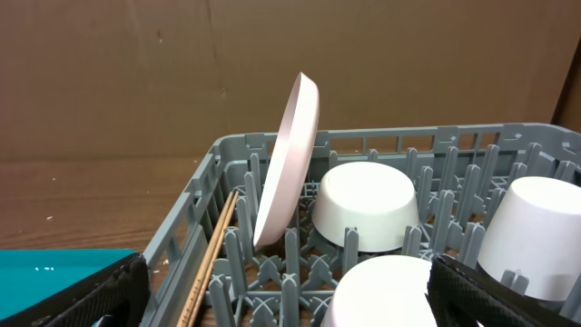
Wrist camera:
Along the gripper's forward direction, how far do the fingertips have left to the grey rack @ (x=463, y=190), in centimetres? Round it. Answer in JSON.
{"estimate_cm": 24}

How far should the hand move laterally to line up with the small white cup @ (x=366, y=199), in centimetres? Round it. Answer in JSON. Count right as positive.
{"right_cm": 8}

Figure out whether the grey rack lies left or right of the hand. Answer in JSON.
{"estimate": "right"}

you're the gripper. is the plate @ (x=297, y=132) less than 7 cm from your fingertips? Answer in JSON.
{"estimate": false}

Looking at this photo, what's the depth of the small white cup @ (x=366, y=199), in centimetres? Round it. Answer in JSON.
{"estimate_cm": 29}

